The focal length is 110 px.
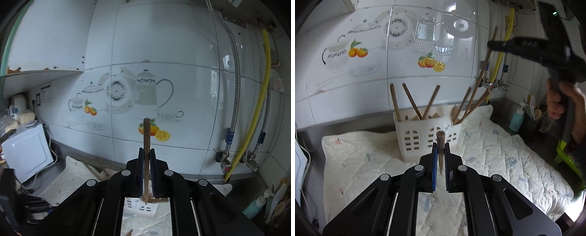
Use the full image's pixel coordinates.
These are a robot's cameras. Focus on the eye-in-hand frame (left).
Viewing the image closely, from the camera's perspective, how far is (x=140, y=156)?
106 millimetres

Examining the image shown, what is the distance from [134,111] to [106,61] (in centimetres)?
19.8

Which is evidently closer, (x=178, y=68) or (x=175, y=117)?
(x=178, y=68)

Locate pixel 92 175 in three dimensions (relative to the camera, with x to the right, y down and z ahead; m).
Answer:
(-0.243, 0.242, 0.436)

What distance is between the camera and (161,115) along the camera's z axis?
1.068 ft

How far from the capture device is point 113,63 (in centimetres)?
31.2

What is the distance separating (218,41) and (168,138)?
0.348 metres

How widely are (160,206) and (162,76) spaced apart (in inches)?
17.40

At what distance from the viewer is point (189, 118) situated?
1.003 ft

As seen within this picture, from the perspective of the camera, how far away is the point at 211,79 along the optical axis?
10.06 inches

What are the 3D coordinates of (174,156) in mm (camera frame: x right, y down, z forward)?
(98, 111, 354)

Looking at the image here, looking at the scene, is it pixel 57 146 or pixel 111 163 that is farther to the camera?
pixel 57 146

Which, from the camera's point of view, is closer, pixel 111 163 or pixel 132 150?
pixel 132 150

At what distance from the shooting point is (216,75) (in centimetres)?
24.7

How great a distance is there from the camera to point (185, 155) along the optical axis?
34.3 cm

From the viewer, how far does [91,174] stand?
0.436 metres

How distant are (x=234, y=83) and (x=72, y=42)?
1.762 feet
